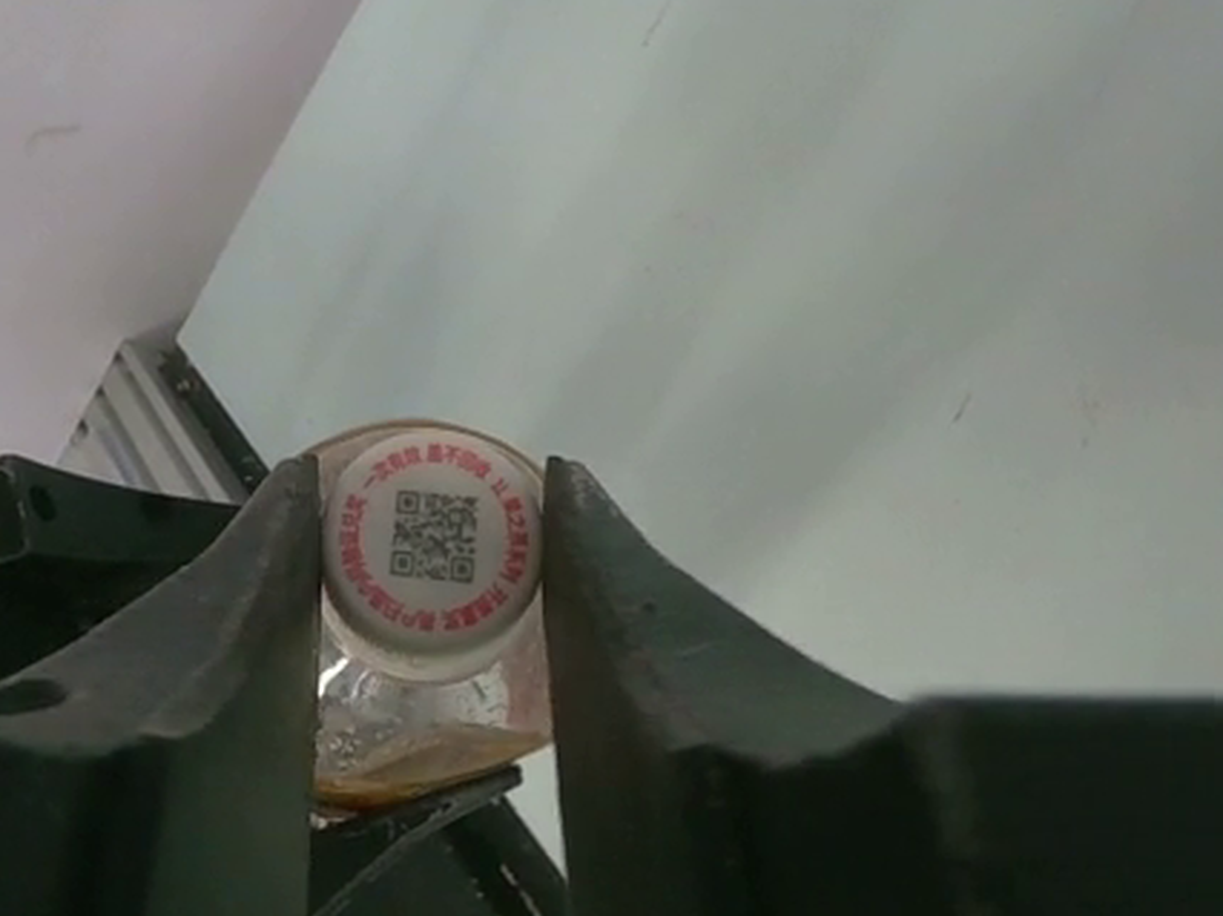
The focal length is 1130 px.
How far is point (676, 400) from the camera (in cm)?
46.7
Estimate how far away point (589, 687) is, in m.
0.076
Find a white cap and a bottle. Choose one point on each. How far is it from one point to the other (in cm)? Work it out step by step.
White cap: pixel (437, 509), depth ≈ 12.6 cm
Bottle: pixel (429, 638), depth ≈ 12.0 cm
Offset in the image plane ≈ 1.3 cm
Depth offset = 12.6 - 12.0 = 0.6 cm
Straight-line distance = √(offset in the image plane² + depth offset²) = √(1.3² + 0.6²) = 1.4 cm
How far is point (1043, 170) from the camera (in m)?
0.385
